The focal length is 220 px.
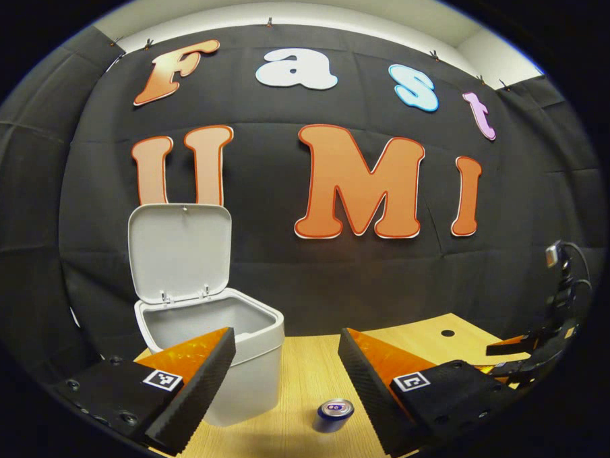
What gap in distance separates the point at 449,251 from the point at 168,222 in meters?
0.844

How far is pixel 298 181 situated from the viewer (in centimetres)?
54.7

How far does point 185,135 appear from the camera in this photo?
1.624 feet

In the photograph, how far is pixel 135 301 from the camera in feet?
1.788

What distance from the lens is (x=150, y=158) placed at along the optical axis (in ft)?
1.580

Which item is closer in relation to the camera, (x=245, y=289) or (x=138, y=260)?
(x=138, y=260)

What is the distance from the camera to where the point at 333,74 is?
1.701ft

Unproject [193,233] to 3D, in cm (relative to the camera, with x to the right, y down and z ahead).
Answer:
(-22.2, 1.1, 39.1)

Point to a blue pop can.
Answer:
[333,414]

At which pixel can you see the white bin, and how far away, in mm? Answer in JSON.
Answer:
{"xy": [248, 370], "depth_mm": 265}

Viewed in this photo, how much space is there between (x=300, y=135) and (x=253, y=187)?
20.0cm

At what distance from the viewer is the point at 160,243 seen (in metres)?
0.336

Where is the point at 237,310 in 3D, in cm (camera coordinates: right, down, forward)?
(-15.2, 21.5, 45.0)

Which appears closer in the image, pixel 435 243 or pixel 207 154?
pixel 207 154

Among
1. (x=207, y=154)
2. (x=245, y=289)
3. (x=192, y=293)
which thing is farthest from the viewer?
(x=245, y=289)

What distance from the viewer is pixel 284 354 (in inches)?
22.30

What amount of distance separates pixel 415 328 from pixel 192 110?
3.768ft

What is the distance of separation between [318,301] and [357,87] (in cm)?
77.1

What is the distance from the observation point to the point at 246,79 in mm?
495
